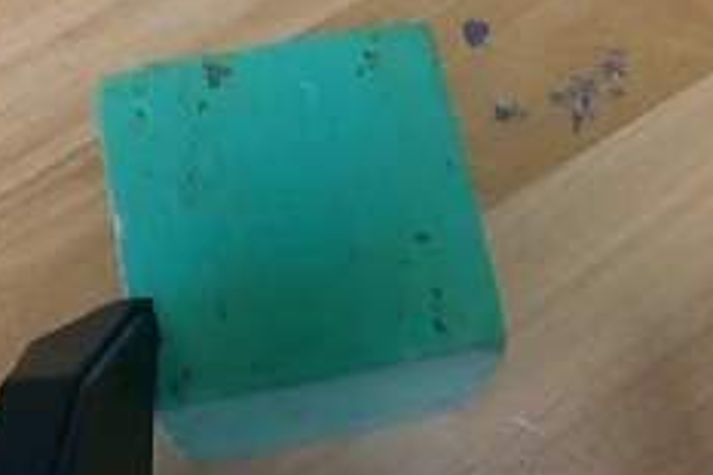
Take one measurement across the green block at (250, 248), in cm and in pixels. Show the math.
Actual span ~ 4.0 cm
Edge pixels: (120, 275), (477, 203)
Apparent span = sqrt((477 - 120)**2 + (275 - 203)**2) = 364 px
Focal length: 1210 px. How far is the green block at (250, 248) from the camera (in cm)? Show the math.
Distance from the camera = focal length * actual span / apparent span = 1210 * 4.0 / 364 = 13.3 cm
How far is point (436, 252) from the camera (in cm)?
13.3
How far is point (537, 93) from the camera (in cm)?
18.1
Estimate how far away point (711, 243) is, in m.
0.175
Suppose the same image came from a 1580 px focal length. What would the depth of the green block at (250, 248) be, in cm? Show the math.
Distance from the camera = focal length * actual span / apparent span = 1580 * 4.0 / 364 = 17.4 cm
